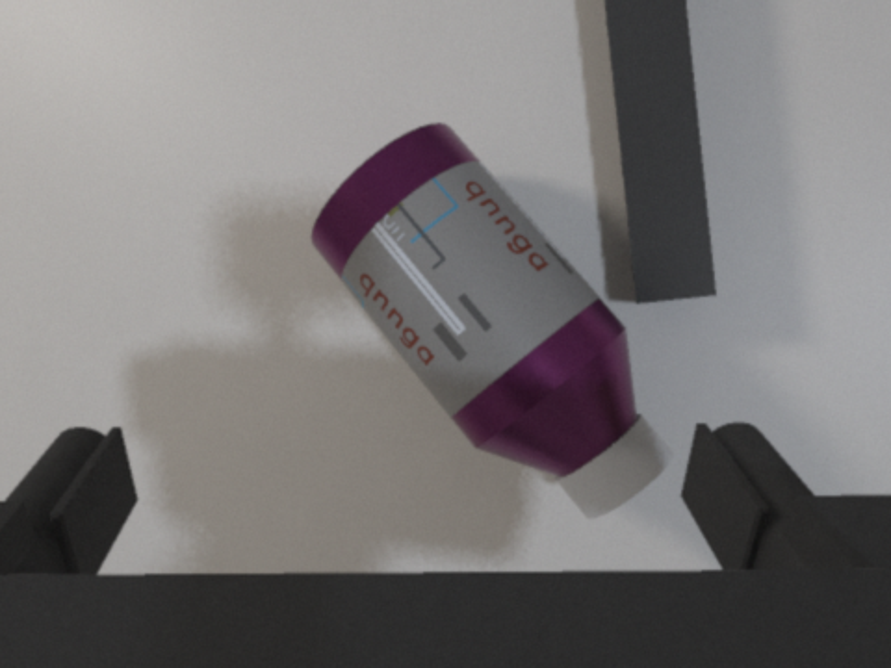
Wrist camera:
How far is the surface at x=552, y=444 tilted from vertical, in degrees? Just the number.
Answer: 54
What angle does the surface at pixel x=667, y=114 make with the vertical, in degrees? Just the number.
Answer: 90
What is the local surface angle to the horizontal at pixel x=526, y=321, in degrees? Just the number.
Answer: 24
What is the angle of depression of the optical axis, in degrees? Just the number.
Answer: 74
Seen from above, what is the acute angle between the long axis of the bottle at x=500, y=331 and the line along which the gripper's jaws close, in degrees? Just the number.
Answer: 50
